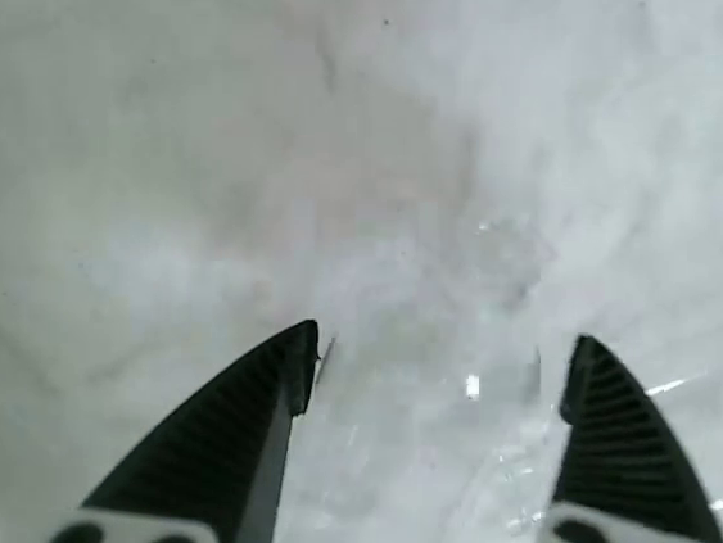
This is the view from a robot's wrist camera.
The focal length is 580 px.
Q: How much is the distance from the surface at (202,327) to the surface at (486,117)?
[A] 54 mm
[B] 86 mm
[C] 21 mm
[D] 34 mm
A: [B] 86 mm
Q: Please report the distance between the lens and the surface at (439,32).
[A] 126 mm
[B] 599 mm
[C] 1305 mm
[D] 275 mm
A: [A] 126 mm
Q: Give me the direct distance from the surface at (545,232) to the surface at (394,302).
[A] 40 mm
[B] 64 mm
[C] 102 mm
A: [A] 40 mm
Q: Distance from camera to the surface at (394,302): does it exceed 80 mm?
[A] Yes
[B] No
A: [A] Yes
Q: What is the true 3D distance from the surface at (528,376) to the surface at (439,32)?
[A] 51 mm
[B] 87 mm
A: [B] 87 mm
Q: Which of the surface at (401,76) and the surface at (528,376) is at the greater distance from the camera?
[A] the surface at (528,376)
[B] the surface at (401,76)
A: [A] the surface at (528,376)
